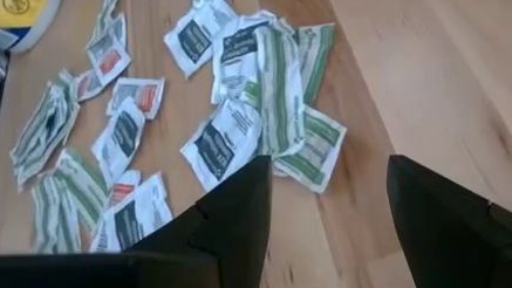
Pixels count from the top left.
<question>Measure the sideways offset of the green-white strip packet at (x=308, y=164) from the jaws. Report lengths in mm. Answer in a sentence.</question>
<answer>The left/right gap between the gripper fingers and the green-white strip packet at (x=308, y=164) measures 5 mm to the left.</answer>
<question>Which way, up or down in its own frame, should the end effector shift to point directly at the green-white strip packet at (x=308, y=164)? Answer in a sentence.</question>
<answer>In the gripper frame, pointing straight at the green-white strip packet at (x=308, y=164) requires the gripper to move down.</answer>
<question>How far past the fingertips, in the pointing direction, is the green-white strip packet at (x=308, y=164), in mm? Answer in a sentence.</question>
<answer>The along-axis distance from the fingertips to the green-white strip packet at (x=308, y=164) works out to 61 mm.</answer>
